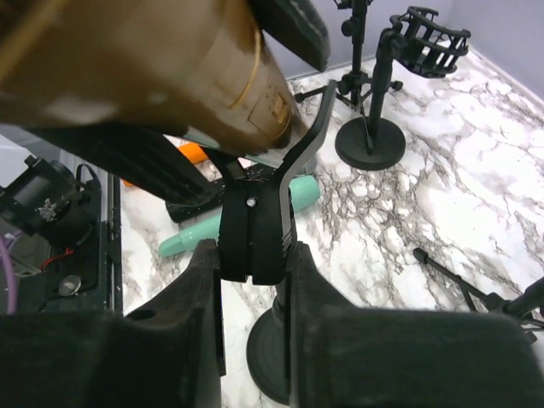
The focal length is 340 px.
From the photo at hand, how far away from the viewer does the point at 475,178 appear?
486 mm

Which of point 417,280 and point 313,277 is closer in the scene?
point 313,277

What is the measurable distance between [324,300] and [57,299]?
49.0 centimetres

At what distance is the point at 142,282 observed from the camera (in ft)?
1.483

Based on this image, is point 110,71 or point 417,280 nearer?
point 110,71

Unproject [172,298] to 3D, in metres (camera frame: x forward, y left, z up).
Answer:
(0.084, 0.025, -0.024)

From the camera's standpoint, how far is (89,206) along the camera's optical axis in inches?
20.92

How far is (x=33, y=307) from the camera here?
1.462 feet

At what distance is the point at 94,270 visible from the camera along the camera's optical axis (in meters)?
0.466

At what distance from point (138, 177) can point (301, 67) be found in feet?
2.310

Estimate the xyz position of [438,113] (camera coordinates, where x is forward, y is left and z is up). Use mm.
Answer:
(568, -285, 154)

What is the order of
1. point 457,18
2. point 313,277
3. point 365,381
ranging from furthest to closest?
point 457,18
point 313,277
point 365,381

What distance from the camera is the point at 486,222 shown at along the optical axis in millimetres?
444

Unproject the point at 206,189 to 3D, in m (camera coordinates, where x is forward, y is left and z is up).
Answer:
(0.080, 0.016, 0.004)

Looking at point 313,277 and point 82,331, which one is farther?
point 313,277

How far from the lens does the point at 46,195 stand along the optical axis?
1.307 feet

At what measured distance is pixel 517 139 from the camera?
51.9 centimetres

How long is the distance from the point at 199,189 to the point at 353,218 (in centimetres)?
41.5

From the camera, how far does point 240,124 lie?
8.2 centimetres

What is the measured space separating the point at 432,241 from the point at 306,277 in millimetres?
395

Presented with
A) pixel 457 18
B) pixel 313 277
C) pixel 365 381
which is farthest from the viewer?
pixel 457 18

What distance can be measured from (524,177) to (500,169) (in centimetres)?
3.2
